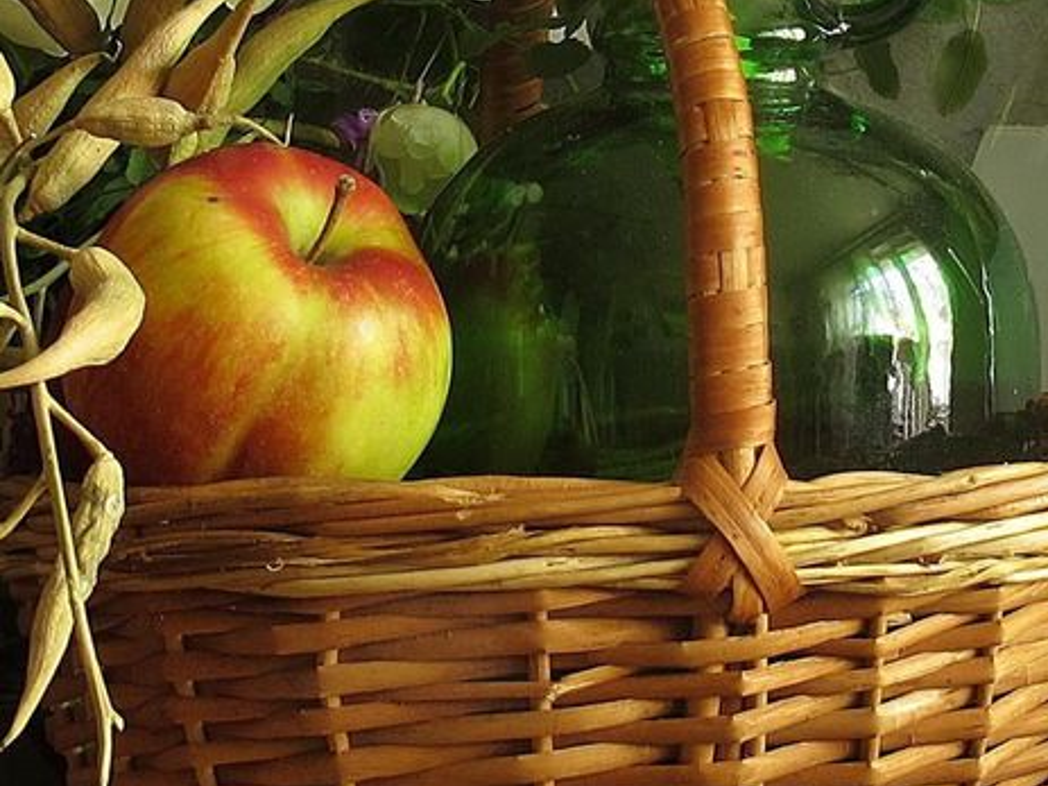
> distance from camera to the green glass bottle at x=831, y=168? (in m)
0.835
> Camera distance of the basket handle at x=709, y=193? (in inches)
30.0
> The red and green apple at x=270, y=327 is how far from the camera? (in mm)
774
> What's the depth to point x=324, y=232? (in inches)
31.4
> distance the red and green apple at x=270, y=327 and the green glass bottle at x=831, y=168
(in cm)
13.8
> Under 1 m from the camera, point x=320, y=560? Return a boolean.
True
